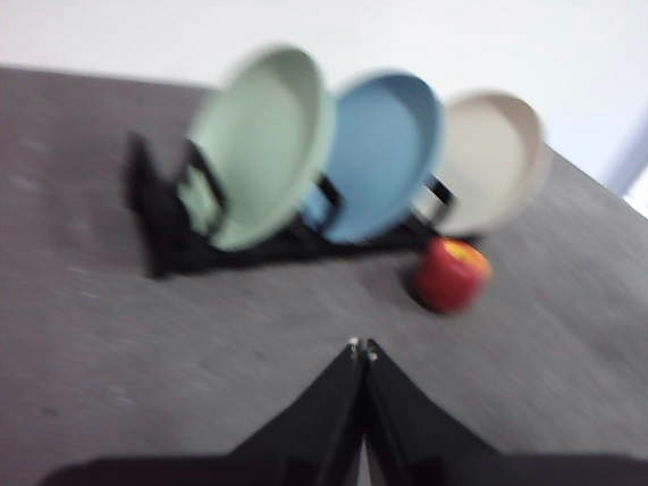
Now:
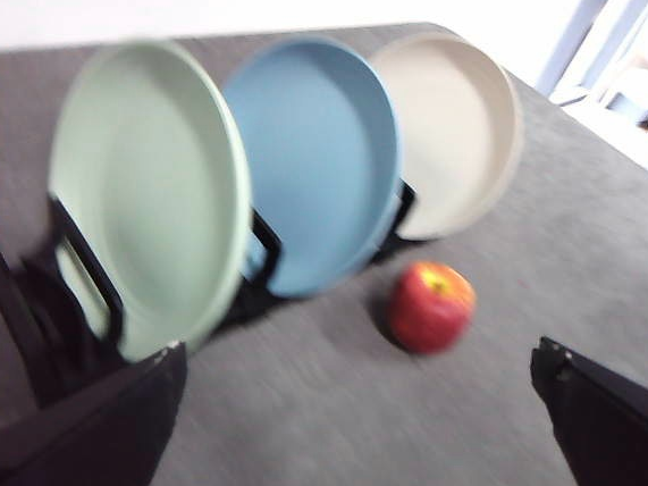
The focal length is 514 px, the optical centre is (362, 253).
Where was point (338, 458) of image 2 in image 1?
hidden
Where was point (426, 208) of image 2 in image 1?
[459, 213]
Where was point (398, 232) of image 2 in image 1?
[434, 227]
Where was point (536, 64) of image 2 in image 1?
[597, 164]
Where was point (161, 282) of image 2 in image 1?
[250, 203]
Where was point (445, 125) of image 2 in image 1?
[483, 152]
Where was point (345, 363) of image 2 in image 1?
[373, 302]
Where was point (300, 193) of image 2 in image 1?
[359, 172]
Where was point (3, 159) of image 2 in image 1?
[154, 134]
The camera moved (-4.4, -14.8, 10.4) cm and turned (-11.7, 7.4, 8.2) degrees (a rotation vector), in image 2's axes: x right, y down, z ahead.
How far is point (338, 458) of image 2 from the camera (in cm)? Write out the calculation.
In image 1: hidden, so can't triangulate
Estimated depth ≈ 37.2 cm
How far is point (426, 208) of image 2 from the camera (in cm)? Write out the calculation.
In image 1: (459, 213)
Lens distortion: small
With the camera's turn undone = (459, 213) rotated by (11.7, -7.4, -8.2) degrees = (380, 97)
Disparity in y = 97 - 208 = -111 px
Pixels from centre = 97 - 253 = -156 px
Depth = (focal length * move down - pixels from centre * move ahead) / disparity = (514 * (-14.8) - (-156) * 10.4) / (-111) = (-7607.2 - (-1622.4)) / (-111) = -5984.8 / (-111) = 53.9 cm
